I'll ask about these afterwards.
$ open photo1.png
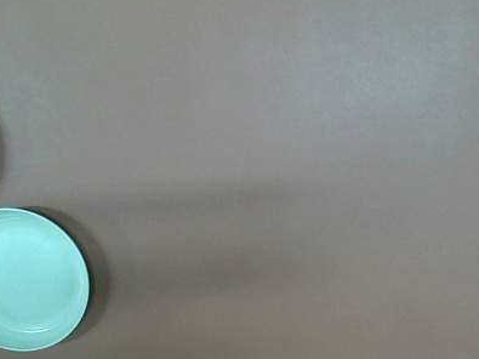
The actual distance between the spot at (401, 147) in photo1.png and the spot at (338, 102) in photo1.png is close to 97 mm.
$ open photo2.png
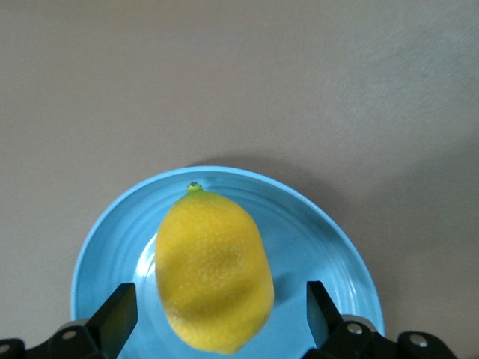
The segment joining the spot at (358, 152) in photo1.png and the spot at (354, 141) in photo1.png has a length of 14 mm.
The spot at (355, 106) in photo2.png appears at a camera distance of 172 mm.
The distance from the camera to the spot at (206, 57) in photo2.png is 187 mm.
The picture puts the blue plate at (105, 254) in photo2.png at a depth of 193 mm.
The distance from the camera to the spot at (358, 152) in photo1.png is 583 mm.
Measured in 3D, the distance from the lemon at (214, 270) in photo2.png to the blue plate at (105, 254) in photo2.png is 101 mm.
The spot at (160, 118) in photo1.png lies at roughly 610 mm from the camera.
